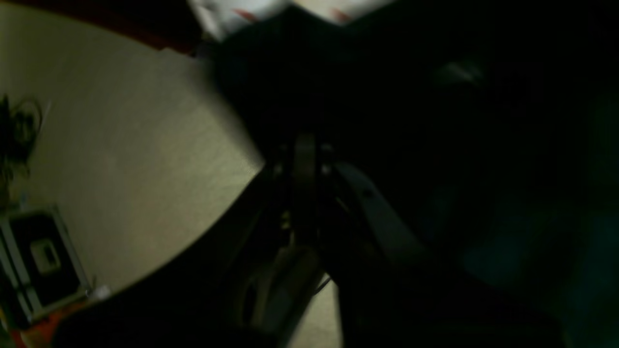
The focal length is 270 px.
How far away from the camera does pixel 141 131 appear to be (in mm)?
1149

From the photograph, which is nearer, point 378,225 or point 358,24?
point 378,225

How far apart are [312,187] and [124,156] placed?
1.39 meters

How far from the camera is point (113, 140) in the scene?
3.951 feet

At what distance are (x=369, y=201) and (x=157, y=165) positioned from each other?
1.27m

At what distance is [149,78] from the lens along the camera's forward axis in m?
1.10

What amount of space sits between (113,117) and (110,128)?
54mm

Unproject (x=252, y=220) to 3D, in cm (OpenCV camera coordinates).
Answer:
(-1.6, 1.2, 7.1)

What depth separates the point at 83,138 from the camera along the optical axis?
125.3cm

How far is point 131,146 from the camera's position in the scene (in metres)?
1.18

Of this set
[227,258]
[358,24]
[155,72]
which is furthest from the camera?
[155,72]

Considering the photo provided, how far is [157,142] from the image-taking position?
3.717 feet

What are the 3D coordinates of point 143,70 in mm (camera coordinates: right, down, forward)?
(-695, -432, 1098)

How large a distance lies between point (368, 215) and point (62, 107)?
1.73 meters

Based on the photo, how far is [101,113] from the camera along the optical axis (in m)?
1.20

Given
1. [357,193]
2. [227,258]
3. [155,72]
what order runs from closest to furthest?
[227,258] → [357,193] → [155,72]

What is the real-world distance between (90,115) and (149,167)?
15.75 inches

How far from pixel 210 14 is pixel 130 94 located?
47.54 inches

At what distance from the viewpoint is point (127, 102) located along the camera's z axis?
114.8cm

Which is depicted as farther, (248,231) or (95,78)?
(95,78)

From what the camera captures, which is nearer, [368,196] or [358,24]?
[368,196]

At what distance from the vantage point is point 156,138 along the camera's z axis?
44.57 inches

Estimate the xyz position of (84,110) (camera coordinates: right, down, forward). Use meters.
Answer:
(-1.052, -0.299, 1.225)
